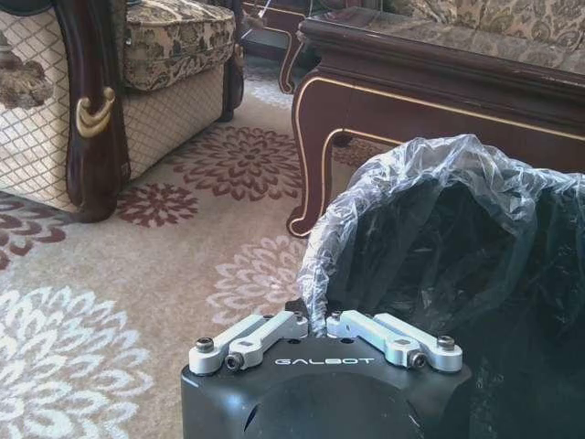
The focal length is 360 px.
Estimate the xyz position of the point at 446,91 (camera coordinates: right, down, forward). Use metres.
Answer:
(0.298, -0.261, 0.696)

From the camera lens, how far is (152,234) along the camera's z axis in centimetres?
89.5

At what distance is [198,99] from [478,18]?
5.801ft

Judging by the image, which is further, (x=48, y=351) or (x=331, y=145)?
(x=331, y=145)

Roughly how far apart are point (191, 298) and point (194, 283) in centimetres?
4.6

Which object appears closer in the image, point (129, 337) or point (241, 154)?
point (129, 337)

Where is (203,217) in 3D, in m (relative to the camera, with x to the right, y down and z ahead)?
(-0.247, -0.021, 0.988)

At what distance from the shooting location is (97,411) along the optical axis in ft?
1.782

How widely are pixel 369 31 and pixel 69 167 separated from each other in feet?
2.198

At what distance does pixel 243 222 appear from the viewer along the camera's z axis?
99.7cm

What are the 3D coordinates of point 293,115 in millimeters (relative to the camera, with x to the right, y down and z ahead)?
(1, -244, 803)

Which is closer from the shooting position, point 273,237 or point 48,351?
point 48,351

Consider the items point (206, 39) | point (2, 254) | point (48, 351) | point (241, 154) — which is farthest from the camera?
point (241, 154)

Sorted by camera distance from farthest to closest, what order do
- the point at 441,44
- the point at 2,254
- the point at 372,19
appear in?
the point at 372,19 → the point at 2,254 → the point at 441,44

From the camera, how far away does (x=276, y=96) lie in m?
1.987

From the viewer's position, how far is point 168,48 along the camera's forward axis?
873mm

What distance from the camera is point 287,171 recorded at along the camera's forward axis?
1.283 metres

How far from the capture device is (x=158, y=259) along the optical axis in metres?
0.830

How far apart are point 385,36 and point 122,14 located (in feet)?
1.756

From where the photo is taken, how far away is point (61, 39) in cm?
65.8

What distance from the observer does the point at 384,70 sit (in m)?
0.703

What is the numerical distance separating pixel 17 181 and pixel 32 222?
120 millimetres

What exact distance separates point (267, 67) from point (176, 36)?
175.2 cm
